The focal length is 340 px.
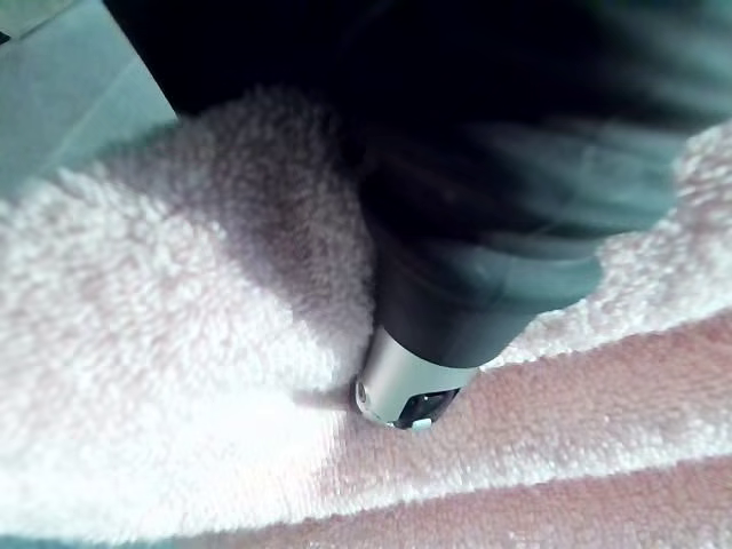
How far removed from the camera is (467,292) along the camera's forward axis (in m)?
0.074

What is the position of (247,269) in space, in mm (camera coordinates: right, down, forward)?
(-32, -4, 85)

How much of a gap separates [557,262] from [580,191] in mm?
19

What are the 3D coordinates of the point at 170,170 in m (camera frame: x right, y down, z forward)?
(-0.049, -0.027, 0.082)

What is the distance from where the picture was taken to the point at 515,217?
0.065m

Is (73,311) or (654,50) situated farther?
(73,311)

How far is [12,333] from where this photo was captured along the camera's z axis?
8.0 centimetres

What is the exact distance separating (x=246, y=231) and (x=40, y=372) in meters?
0.062

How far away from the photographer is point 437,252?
7.4 centimetres

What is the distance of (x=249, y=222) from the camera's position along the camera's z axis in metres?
0.086

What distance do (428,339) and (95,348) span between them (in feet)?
0.271

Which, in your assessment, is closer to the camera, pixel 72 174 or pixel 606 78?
pixel 606 78

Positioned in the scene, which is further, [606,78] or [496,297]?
[496,297]

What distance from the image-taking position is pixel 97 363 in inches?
3.45

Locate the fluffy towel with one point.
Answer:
(173, 379)

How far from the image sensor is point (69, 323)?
83mm

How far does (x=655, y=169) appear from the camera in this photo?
0.063 meters

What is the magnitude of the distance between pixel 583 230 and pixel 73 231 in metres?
0.111
